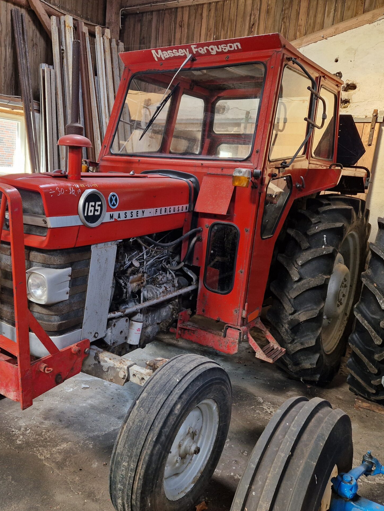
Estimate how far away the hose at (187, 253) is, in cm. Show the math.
Opposite edges: (201, 236), (169, 269)
True size ≈ 27.5 cm
Size in pixels = sqrt((201 - 169)^2 + (269 - 236)^2) = 46 px
Focal length ≈ 450 px
Distance from the camera = focal length * true size / size in pixels = 450 * 27.5 / 46 = 269.0 cm
